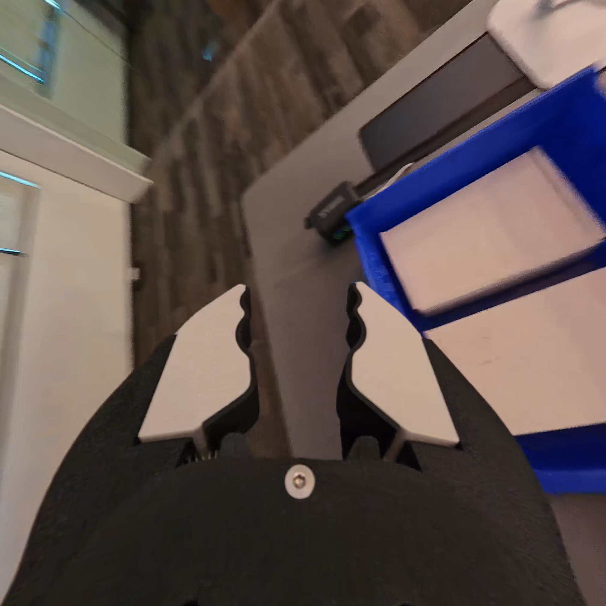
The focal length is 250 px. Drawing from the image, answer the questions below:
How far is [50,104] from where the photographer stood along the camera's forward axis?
220.1 cm

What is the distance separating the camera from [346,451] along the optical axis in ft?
1.13

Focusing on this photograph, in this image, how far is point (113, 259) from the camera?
2.53m

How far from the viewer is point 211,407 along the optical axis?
0.219 ft

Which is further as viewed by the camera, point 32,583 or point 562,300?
point 562,300

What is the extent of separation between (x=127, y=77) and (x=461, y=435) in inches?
214.94

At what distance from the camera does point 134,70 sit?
140.20 inches

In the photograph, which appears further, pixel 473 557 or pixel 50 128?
pixel 50 128

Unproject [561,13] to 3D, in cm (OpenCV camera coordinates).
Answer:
(28.9, -32.4, 28.5)

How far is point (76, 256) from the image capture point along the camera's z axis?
228.3 cm

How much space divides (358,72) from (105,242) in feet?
8.62

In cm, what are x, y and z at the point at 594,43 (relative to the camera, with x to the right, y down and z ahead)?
(30.3, -27.0, 26.5)

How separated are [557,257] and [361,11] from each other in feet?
6.35

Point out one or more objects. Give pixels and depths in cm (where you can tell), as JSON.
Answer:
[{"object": "grey table", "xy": [295, 236], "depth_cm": 46.1}, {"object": "blue bin", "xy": [370, 249]}]

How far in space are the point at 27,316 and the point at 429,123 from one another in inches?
106.57

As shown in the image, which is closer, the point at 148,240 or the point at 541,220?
the point at 541,220

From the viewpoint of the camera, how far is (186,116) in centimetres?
242.8

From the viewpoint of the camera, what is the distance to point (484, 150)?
24.1 centimetres
